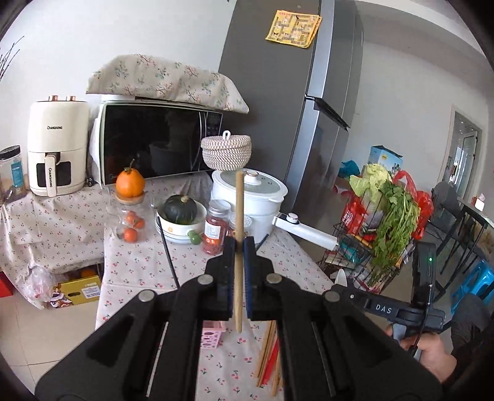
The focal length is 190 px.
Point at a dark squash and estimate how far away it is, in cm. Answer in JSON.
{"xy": [179, 208], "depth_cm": 50.8}
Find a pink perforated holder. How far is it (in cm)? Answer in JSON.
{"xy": [211, 329], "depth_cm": 21.8}
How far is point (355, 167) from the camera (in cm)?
229.4
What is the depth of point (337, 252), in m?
0.654
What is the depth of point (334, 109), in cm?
75.6
